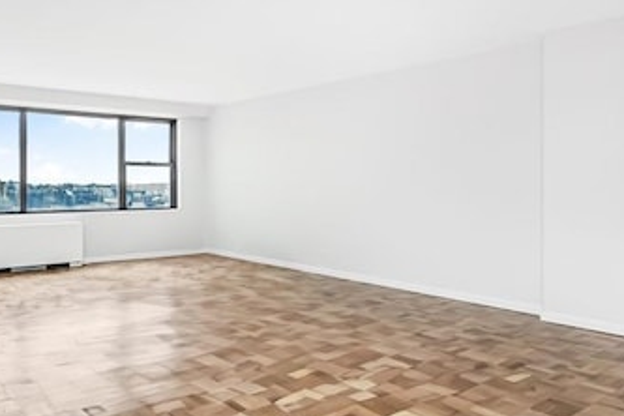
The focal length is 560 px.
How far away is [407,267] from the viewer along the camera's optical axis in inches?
231

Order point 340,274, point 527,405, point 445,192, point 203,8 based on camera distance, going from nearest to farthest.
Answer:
point 527,405 → point 203,8 → point 445,192 → point 340,274

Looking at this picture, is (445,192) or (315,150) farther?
(315,150)

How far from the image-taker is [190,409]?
102 inches

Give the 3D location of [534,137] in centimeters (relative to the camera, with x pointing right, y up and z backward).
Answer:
(181, 58, -492)

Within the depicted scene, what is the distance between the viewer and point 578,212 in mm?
4599

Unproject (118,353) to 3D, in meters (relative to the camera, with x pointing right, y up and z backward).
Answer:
(-1.23, -0.92, -3.44)

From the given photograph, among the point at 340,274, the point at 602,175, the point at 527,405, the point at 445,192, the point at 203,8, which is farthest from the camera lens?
the point at 340,274

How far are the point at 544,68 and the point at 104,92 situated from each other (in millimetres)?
4953

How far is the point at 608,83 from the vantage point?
441cm

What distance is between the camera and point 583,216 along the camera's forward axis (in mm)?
4567

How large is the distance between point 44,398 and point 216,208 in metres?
5.85

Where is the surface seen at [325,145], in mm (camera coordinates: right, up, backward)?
(124, 739, -6727)

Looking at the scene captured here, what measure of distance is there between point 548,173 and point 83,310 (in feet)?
13.1

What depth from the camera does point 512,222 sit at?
16.6 ft

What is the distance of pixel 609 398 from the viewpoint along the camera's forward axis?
9.98 ft

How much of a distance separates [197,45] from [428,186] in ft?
8.47

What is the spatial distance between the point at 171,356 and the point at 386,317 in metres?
1.91

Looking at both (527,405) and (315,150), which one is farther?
(315,150)

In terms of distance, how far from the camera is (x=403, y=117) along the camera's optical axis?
5.90m

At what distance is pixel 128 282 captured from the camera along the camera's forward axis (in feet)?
19.7

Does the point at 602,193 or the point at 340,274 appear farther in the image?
the point at 340,274

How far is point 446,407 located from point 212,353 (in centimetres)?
145
